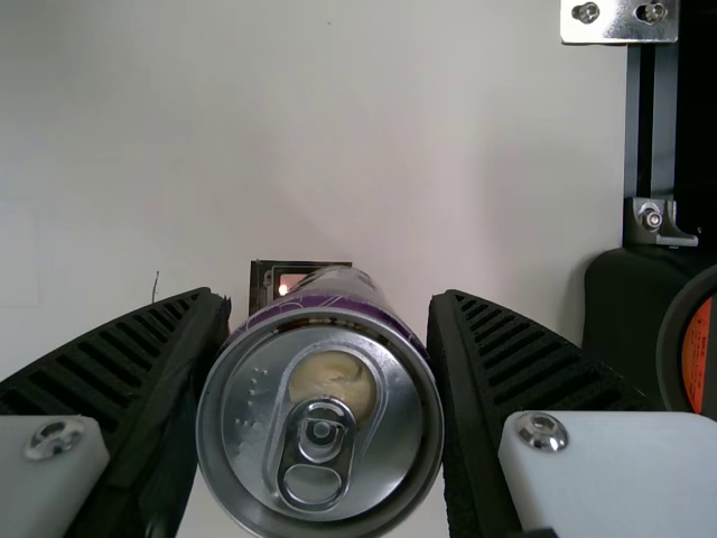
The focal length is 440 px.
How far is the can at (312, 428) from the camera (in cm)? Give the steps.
Real size ≈ 5.9 cm
Edge pixels: (218, 502), (421, 345)
Apparent size = √((421 − 218)² + (502 − 345)²) = 257 px
Depth = focal length × real size / apparent size = 440 × 5.9 / 257 = 10.1 cm
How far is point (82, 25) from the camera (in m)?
0.245
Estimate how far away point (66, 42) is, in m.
0.245
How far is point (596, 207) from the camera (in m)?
0.259
